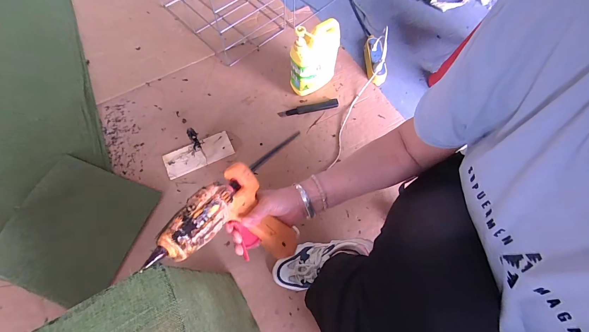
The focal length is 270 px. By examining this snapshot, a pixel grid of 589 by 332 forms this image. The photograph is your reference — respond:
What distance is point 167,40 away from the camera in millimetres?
976

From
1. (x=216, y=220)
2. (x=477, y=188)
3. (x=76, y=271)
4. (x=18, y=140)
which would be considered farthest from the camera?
(x=18, y=140)

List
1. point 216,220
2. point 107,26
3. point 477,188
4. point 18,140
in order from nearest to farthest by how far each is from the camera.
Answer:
point 477,188 → point 216,220 → point 18,140 → point 107,26

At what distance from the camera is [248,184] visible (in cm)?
40.0

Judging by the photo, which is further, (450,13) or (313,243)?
(450,13)

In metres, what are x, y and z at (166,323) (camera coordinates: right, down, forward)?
(-0.137, 0.168, 0.292)

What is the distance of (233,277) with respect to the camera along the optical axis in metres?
0.697

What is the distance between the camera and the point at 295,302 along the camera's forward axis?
672mm

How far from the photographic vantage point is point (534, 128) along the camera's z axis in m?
0.234

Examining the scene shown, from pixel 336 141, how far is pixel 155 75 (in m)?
0.649

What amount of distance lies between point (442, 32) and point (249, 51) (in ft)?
2.368

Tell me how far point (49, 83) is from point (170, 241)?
964mm

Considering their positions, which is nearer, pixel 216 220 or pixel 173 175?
pixel 216 220

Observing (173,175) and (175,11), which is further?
(175,11)

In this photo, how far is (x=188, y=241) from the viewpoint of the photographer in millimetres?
305

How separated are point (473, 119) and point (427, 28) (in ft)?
3.063

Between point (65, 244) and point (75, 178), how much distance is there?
0.179 meters

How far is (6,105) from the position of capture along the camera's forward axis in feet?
2.711

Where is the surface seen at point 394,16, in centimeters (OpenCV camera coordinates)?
(38.7, -57.6, 105.5)

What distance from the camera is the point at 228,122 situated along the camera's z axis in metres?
0.859

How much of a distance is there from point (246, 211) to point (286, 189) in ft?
0.262

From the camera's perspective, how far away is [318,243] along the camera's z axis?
2.341 ft

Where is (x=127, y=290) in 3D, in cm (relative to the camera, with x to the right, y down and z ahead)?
(-18.7, 14.0, 30.6)
